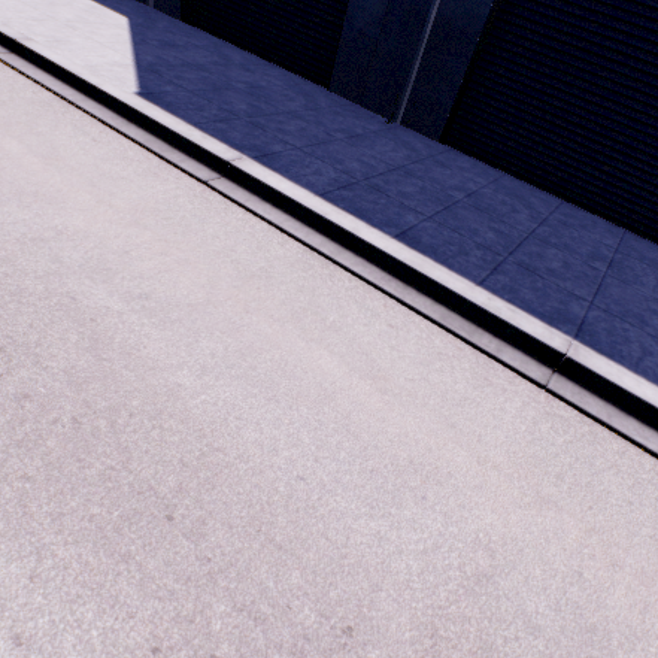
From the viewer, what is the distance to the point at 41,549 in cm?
267

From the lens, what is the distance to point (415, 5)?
951 cm

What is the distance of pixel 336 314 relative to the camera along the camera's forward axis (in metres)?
5.12

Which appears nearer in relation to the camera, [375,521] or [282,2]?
[375,521]

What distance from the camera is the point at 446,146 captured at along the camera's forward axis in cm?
1025

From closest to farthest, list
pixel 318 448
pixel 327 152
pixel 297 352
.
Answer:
pixel 318 448 → pixel 297 352 → pixel 327 152

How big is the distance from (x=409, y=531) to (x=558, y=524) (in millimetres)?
1309

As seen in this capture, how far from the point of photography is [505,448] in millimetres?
4214

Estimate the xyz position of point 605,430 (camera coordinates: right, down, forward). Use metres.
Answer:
(2.78, 1.03, 4.76)

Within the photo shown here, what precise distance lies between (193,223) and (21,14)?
761 centimetres

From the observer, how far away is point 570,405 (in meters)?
4.90

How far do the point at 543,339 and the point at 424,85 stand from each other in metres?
7.20

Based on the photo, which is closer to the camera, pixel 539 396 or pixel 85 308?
pixel 85 308

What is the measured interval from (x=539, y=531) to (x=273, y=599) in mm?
2125

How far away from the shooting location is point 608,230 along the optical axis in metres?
8.76

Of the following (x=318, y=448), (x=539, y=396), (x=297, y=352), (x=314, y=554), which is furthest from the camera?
(x=539, y=396)

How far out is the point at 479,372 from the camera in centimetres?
498

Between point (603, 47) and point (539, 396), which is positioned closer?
point (539, 396)

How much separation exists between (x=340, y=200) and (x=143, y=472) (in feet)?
15.5

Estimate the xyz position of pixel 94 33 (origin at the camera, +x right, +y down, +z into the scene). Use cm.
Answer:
(-474, -595, 993)

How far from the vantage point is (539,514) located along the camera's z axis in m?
3.75

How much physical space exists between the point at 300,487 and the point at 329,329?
1890 millimetres

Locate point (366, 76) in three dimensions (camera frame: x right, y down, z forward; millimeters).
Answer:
(829, -5574, 10835)
